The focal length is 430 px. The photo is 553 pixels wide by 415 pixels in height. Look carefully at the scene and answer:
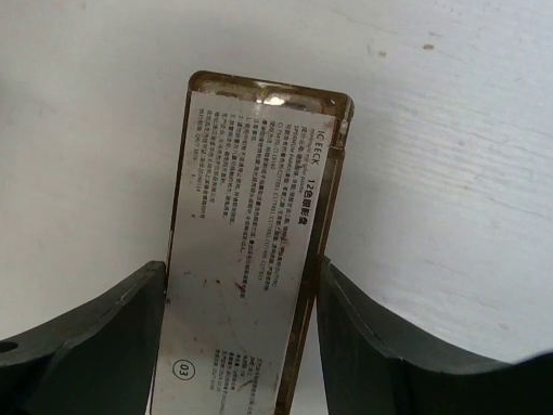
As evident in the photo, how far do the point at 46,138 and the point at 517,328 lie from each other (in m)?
0.198

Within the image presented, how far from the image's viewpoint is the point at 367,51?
150 millimetres

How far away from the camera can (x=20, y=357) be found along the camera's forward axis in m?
0.063

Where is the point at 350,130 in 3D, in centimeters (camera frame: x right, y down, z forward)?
(2.6, -2.7, 15.5)

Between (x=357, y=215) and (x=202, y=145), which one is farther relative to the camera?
(x=357, y=215)

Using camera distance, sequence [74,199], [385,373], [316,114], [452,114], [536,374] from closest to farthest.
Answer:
[536,374] → [385,373] → [316,114] → [452,114] → [74,199]

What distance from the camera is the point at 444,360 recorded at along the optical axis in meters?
0.068

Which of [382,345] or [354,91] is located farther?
[354,91]

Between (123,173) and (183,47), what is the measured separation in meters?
0.054

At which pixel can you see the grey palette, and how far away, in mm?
(248, 262), 138 mm

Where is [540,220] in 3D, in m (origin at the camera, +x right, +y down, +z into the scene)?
(0.093, 0.005, 0.153)

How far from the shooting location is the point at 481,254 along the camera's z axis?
157 millimetres

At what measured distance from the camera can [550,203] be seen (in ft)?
0.496

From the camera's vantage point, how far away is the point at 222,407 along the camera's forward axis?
0.149 metres

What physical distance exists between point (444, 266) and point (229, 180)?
8.7 cm

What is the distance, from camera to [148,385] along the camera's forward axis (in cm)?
11.9

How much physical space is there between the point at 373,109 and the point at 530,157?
0.056m

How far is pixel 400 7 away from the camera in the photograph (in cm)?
14.6
